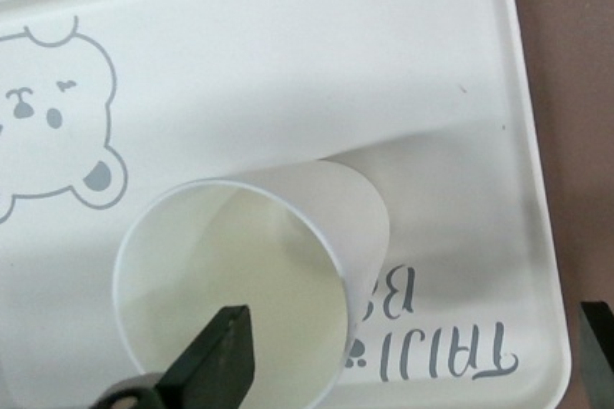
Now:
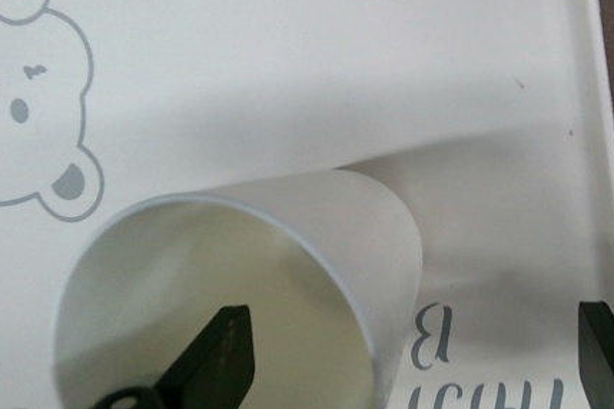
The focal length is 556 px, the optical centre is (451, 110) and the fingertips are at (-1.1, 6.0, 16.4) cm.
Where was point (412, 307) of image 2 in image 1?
[382, 268]
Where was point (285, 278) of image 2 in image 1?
[280, 248]
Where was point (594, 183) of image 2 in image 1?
[522, 168]
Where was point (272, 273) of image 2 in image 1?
[269, 245]
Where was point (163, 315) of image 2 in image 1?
[188, 272]
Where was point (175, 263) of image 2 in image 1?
[196, 234]
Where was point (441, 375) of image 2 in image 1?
[407, 322]
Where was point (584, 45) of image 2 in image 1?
[510, 59]
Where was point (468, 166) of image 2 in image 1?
[424, 155]
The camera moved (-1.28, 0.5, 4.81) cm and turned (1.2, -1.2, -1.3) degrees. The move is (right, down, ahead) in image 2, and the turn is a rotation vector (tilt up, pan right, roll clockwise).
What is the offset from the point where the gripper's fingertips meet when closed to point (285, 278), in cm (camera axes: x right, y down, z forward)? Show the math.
Same point in image 1: (280, 248)
Lens distortion: small
Without the rotation = (280, 248) rotated by (-1.2, 1.2, 1.3) degrees = (289, 256)
Parallax in y = 256 - 278 = -22 px
Pixels from centre = 256 - 110 = 146 px
Depth = (focal length * move down - pixels from centre * move ahead) / parallax = (556 * 0.5 - 146 * 4.81) / (-22) = (278 - 702.26) / (-22) = -424.26 / (-22) = 19.3 cm
Right of the camera = (x - centre x) * depth / focal length = (285 - 451) * 19.3 / 556 = -5.8 cm
Down from the camera = (y - centre y) * depth / focal length = (278 - 110) * 19.3 / 556 = 5.8 cm
Offset = (right, down, depth) - fingertips = (-5.8, 5.8, 19.3) - (-1.1, 6.0, 16.4) = (-4.7, -0.2, 2.9) cm
If I closed now, would that point be between the fingertips? no
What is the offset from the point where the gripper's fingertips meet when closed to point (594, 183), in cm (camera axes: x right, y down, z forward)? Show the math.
Same point in image 1: (522, 168)
Lens distortion: small
Without the rotation = (522, 168) rotated by (-1.2, 1.2, 1.3) degrees = (533, 182)
Parallax in x = 533 - 594 = -61 px
Pixels from centre = 533 - 451 = 82 px
Depth = (focal length * move right - pixels from centre * move ahead) / parallax = (556 * (-1.28) - 82 * 4.81) / (-61) = (-711.68 - 394.42) / (-61) = -1106.1 / (-61) = 18.1 cm
Right of the camera = (x - centre x) * depth / focal length = (594 - 451) * 18.1 / 556 = 4.7 cm
Down from the camera = (y - centre y) * depth / focal length = (183 - 110) * 18.1 / 556 = 2.4 cm
Offset = (right, down, depth) - fingertips = (4.7, 2.4, 18.1) - (-1.1, 6.0, 16.4) = (5.8, -3.6, 1.7) cm
If I closed now, would that point be between the fingertips? no
